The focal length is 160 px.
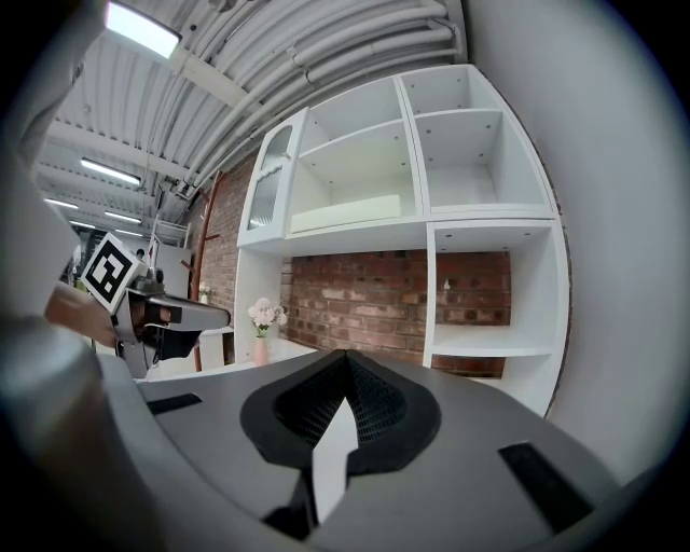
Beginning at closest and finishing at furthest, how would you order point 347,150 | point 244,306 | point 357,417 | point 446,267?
point 357,417 → point 347,150 → point 446,267 → point 244,306

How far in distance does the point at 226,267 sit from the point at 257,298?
2.945ft

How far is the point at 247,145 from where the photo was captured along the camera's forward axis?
4.486ft

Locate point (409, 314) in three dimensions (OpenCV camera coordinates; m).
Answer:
(0.239, 0.165, 0.589)

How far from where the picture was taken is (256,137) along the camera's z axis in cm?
127.9

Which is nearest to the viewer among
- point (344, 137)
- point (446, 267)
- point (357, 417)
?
point (357, 417)

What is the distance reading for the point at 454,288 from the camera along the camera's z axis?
52.0 cm

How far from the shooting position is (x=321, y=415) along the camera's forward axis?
0.241 feet

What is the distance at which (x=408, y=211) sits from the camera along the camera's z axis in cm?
56.2

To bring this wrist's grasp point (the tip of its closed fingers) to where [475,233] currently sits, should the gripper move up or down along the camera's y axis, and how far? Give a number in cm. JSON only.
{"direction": "up", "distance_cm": 13.3}

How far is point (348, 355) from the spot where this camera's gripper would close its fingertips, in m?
0.013

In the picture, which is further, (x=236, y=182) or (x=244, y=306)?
(x=236, y=182)

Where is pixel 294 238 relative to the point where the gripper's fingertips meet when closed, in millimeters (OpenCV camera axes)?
(-153, -153, 380)

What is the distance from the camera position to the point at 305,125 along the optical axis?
54.7 cm

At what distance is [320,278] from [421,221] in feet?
1.871

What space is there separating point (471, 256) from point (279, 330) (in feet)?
3.259

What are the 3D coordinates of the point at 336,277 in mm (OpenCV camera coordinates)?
(-44, 30, 748)

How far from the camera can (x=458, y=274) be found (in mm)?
518

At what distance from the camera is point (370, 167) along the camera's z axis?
568 mm

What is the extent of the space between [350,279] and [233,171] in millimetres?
2066

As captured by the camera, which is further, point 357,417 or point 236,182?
point 236,182

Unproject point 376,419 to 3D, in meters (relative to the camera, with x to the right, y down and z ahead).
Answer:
(0.016, 0.077, 0.067)

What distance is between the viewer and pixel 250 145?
137.9 centimetres

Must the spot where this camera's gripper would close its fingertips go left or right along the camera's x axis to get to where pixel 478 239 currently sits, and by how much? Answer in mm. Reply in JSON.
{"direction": "right", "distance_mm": 325}

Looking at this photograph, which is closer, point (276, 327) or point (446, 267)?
point (446, 267)

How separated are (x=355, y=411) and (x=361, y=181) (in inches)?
29.56

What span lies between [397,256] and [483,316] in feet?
1.284
